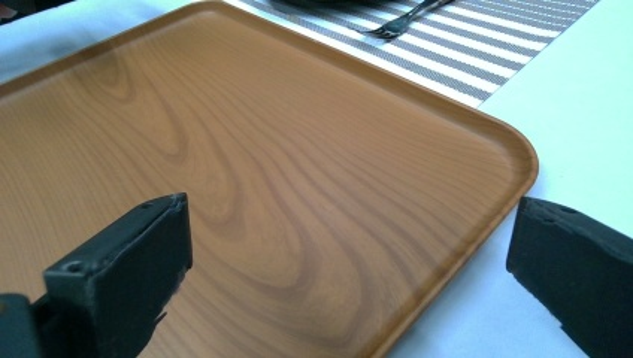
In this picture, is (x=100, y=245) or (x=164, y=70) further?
(x=164, y=70)

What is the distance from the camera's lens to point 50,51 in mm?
362

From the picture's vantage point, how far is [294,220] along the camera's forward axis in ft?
0.560

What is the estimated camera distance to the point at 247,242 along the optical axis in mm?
165

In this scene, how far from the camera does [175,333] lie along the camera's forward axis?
141 millimetres

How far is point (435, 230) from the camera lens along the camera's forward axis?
156 mm

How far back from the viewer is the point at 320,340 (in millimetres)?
131

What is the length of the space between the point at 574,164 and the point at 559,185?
0.019 meters

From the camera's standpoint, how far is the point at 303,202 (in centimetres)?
17.7

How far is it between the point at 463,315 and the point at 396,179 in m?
0.074

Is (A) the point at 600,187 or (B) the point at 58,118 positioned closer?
(A) the point at 600,187

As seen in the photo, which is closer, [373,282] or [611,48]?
[373,282]

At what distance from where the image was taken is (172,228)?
0.078 m

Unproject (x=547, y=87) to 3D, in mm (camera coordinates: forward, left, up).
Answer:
(220, -158, 63)

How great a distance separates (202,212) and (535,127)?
0.673ft

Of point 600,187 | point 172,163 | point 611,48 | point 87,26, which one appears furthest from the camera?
point 87,26

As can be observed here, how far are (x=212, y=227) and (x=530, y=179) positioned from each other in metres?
0.165

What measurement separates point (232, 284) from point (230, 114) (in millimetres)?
131

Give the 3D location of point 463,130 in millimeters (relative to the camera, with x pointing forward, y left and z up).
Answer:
(196, -89, 29)

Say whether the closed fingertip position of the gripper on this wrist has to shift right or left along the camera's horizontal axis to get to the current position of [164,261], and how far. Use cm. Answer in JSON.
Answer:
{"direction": "left", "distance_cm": 4.4}

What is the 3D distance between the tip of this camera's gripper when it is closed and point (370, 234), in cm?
5.4

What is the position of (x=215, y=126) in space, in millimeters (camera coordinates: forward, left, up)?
(231, 71, 38)

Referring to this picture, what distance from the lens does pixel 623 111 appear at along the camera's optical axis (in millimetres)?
197

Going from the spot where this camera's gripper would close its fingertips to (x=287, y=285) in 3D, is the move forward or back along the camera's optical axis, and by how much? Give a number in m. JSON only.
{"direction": "forward", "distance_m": 0.036}

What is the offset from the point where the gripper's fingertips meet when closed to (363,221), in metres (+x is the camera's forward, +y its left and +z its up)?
(0.052, -0.015, -0.015)

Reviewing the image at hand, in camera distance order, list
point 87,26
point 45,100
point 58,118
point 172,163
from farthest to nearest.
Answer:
point 87,26
point 45,100
point 58,118
point 172,163

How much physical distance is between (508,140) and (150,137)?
23.3 cm
